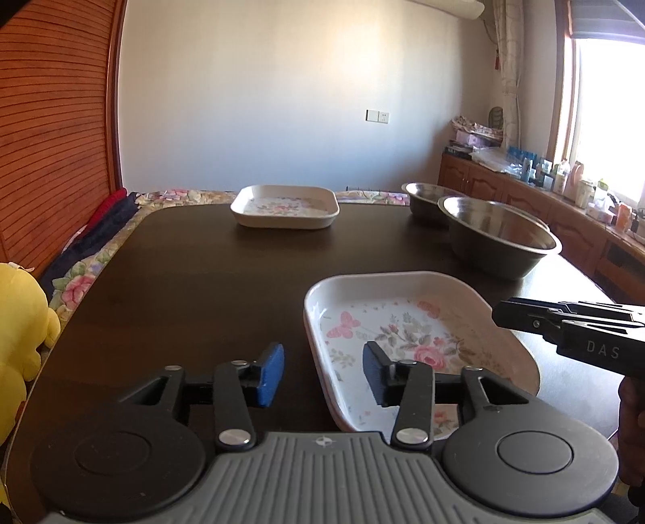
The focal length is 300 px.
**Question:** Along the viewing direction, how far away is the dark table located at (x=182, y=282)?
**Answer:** Close to 26.0 centimetres.

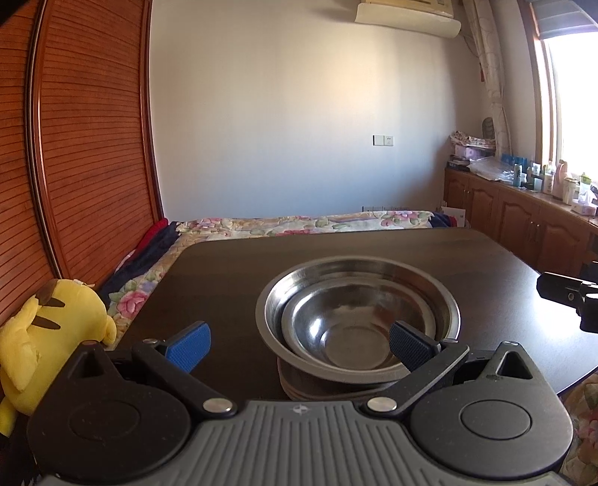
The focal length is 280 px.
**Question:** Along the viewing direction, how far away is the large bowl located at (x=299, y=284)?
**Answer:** Close to 28.2 centimetres.

